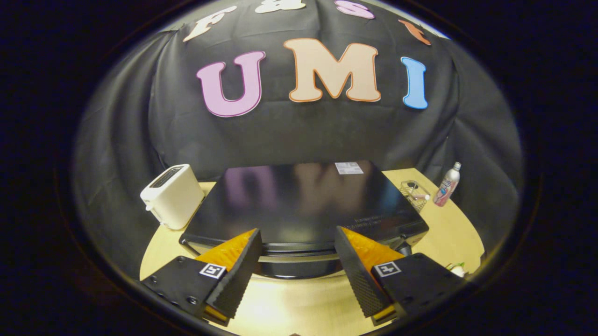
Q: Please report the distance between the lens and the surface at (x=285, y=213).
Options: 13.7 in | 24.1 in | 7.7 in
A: 7.7 in
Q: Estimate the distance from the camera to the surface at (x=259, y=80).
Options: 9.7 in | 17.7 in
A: 17.7 in
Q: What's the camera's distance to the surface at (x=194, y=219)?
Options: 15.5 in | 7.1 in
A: 7.1 in
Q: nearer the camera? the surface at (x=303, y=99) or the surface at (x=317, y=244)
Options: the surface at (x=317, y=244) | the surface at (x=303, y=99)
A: the surface at (x=317, y=244)
